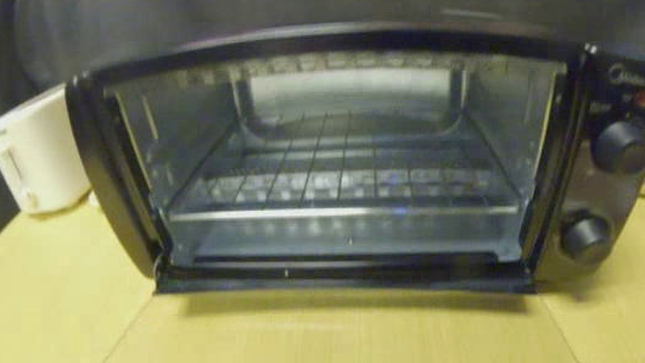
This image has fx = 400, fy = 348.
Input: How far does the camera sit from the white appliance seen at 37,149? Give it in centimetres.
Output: It's roughly 39.2 cm from the lens.
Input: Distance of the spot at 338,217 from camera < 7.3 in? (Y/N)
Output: N.
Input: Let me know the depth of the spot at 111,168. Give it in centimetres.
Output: Depth: 22.6 cm.
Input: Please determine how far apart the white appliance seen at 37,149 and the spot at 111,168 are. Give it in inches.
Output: ~10.8 in
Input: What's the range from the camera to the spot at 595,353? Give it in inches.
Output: Estimated at 7.6 in.
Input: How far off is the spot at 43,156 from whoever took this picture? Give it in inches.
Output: Depth: 15.8 in.
